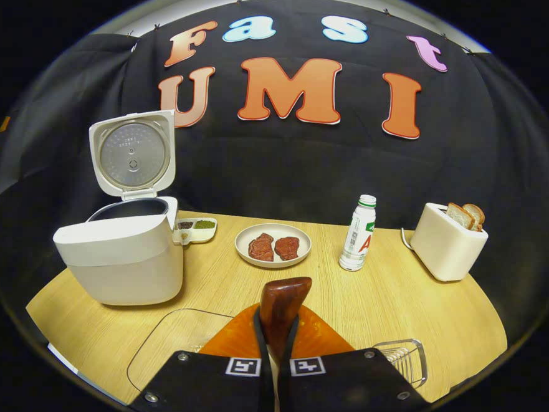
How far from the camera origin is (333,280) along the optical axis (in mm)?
391

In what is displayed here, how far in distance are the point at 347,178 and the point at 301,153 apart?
0.188 m

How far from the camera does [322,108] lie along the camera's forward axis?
1.955ft

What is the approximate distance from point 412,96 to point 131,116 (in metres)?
0.886

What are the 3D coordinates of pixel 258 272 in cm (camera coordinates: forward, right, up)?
(42.6, -3.6, -16.9)

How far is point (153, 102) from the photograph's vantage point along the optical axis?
2.276 feet

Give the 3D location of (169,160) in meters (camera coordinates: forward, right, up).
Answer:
(0.434, -0.258, 0.130)

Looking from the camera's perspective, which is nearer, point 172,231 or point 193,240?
point 172,231

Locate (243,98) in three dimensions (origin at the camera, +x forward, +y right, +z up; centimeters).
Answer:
(62.9, -10.9, 44.9)

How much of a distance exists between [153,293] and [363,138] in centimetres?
75.5

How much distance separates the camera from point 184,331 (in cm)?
24.3

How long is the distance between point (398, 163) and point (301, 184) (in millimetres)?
378

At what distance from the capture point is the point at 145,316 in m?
0.256

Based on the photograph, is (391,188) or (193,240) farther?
(391,188)

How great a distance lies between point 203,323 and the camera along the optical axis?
0.270 meters

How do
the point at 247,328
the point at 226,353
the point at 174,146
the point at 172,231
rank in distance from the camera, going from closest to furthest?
the point at 226,353
the point at 247,328
the point at 172,231
the point at 174,146

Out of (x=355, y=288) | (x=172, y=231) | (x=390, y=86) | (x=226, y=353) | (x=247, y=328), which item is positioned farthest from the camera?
(x=390, y=86)

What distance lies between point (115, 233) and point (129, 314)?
0.651ft

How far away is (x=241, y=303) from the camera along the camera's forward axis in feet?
1.077

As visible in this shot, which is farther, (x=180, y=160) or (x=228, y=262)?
(x=180, y=160)

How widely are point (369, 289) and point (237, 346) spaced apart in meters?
0.373

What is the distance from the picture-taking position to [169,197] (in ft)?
1.518

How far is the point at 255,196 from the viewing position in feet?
2.522
